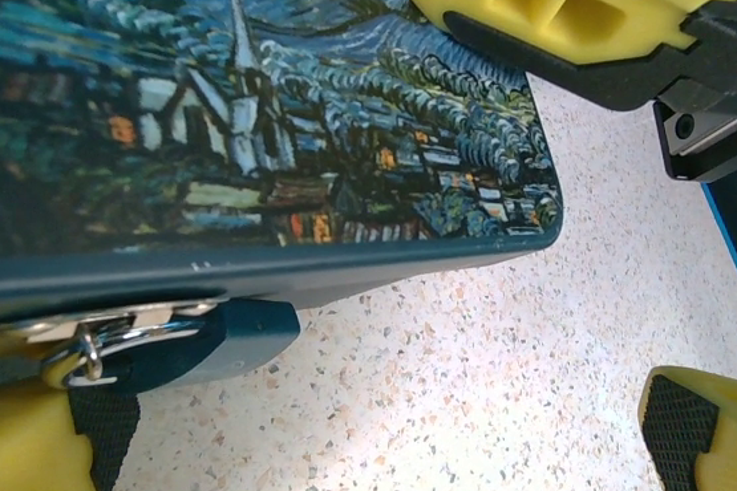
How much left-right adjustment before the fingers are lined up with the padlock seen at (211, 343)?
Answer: Left by 25 millimetres
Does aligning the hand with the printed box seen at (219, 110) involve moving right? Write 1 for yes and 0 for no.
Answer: 0
